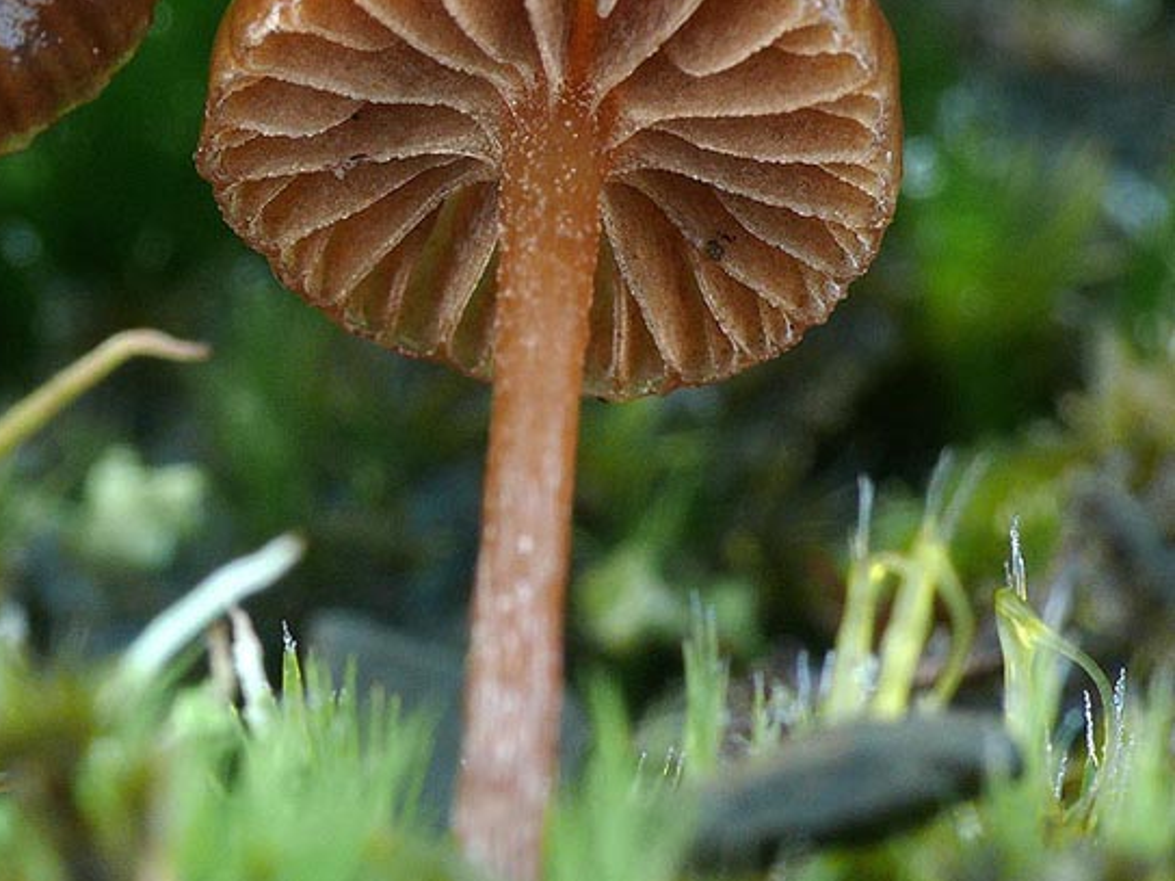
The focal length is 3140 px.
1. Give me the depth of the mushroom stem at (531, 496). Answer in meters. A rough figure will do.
0.06
